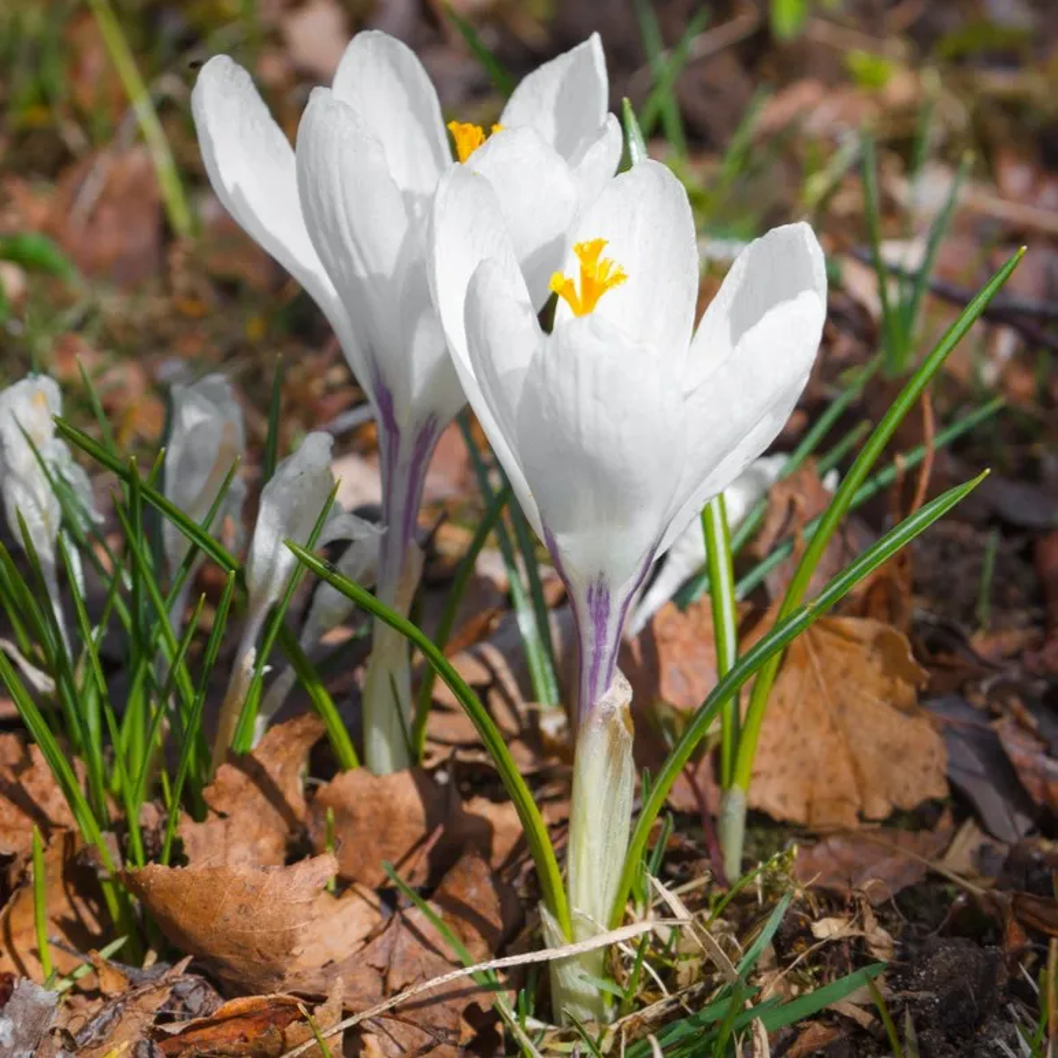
I need to know which is nearer the camera, the white crocus flower located at 623,401 or the flower stem located at 394,597.
1) the white crocus flower
2) the flower stem
1
Looking at the picture, what's the actual width of the pale green sheath at stem base located at 596,847?
0.8 centimetres
the white crocus flower located at 623,401, width
1) 4.2 centimetres
2) 2.0 centimetres
1
To pick up the flower stem located at 394,597, how wide is it across?
0.6 centimetres
please estimate depth for the white petal located at 752,364
1) 47.2 centimetres
2) 24.1 centimetres
3) 92.5 centimetres
4) 181.3 centimetres
2
Estimate the actual length of the green grass blade located at 846,504.
1) 4.8 centimetres
2) 16.8 centimetres
3) 9.0 centimetres
4) 2.6 centimetres
3
What is the maximum extent of the flower stem located at 394,597?
1) 1.2 centimetres
2) 2.7 centimetres
3) 5.6 centimetres
3
